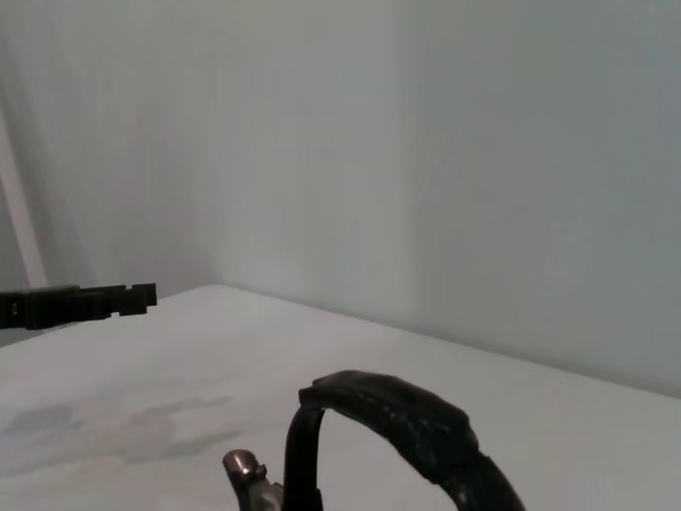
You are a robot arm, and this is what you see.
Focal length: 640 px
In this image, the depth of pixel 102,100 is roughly 102.4 centimeters.
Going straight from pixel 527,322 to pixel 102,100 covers 77.6 centimeters.
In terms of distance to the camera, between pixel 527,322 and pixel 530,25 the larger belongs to pixel 527,322.
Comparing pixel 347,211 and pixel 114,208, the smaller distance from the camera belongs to pixel 347,211.
